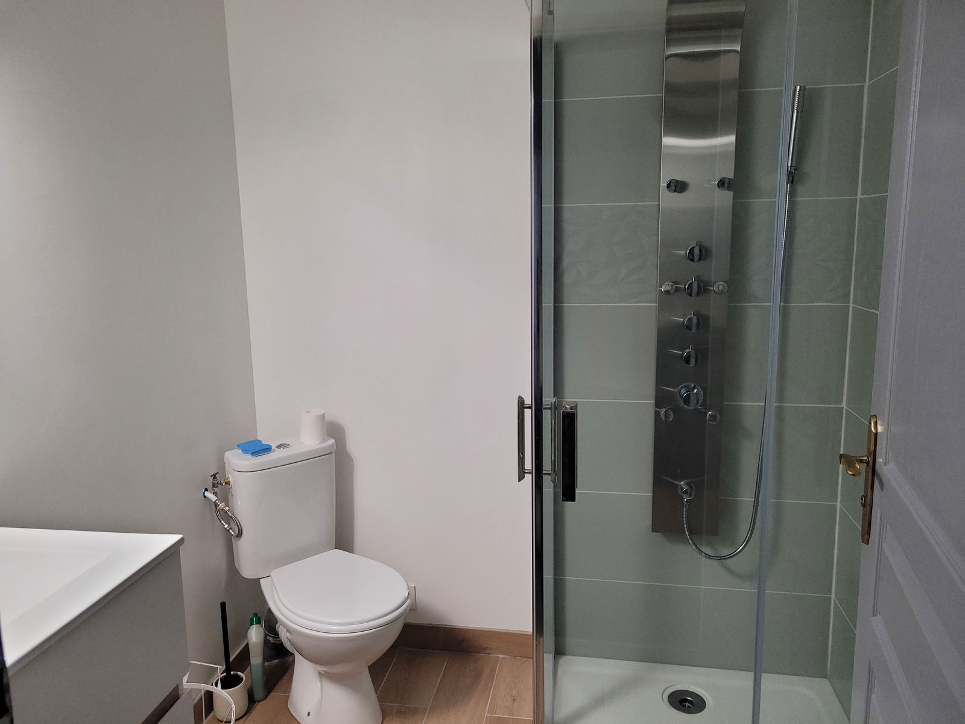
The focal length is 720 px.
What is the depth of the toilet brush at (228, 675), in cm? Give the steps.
Edge pixels: (224, 601), (225, 689)
Physical span parallel to the image plane: about 26.1 cm
Span in the image = sqrt((225 - 224)^2 + (689 - 601)^2) = 88 px
Depth = focal length * physical span / span in the image = 720 * 26.1 / 88 = 213.5 cm
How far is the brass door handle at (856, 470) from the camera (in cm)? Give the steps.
Edge pixels: (871, 414), (863, 544)
Physical span parallel to the image plane: about 20.9 cm
Span in the image = sqrt((871 - 863)^2 + (544 - 414)^2) = 130 px
Depth = focal length * physical span / span in the image = 720 * 20.9 / 130 = 115.8 cm
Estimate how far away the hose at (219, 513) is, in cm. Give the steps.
Edge pixels: (204, 488), (241, 537)
Physical span parallel to the image plane: about 18.0 cm
Span in the image = sqrt((241 - 204)^2 + (537 - 488)^2) = 61 px
Depth = focal length * physical span / span in the image = 720 * 18.0 / 61 = 212.5 cm
